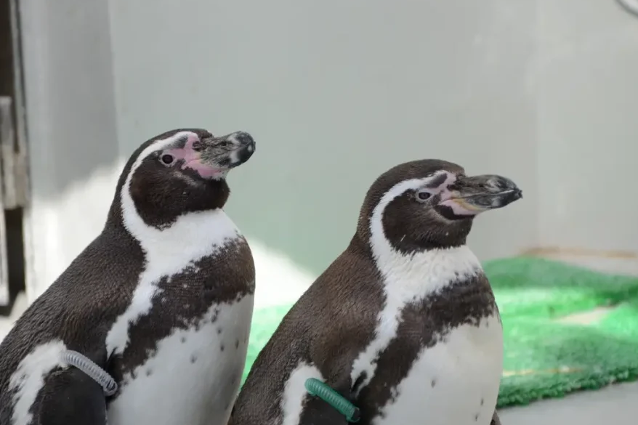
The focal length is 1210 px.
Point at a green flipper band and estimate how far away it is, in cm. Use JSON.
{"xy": [333, 399], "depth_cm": 102.9}
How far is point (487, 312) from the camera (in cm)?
108.3
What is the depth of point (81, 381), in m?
1.048
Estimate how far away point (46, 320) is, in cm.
109.8
